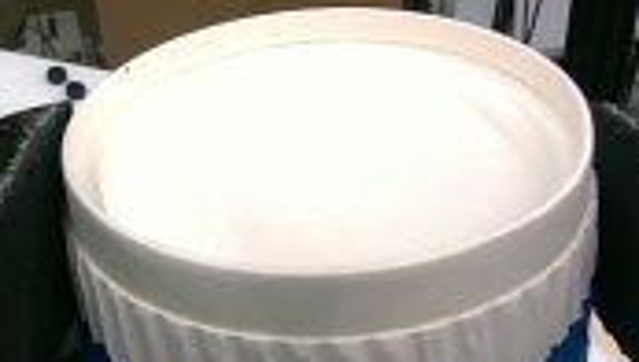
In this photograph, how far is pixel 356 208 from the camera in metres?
0.09

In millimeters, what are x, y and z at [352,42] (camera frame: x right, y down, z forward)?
(5, -21, 122)

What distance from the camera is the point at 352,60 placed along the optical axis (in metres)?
0.12

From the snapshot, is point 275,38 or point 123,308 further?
point 275,38

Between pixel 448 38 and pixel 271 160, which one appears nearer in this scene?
pixel 271 160

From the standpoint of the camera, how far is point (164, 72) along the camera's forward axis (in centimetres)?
11.0

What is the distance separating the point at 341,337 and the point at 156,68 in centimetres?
5.3

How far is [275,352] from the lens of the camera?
74mm

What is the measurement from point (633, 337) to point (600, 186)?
20mm

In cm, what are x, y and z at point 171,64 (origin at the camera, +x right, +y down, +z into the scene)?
(-2.1, -1.6, 11.1)

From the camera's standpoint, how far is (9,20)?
7.203 feet

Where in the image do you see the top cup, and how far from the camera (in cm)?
(334, 315), 7.3 cm

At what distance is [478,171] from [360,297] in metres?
0.03

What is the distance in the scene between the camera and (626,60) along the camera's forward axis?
1.34 metres

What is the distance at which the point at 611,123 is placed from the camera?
10.4 cm

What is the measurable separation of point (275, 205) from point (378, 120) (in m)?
0.02

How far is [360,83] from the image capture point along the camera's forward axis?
10.7cm

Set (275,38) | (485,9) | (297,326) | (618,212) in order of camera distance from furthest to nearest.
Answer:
(485,9)
(275,38)
(618,212)
(297,326)
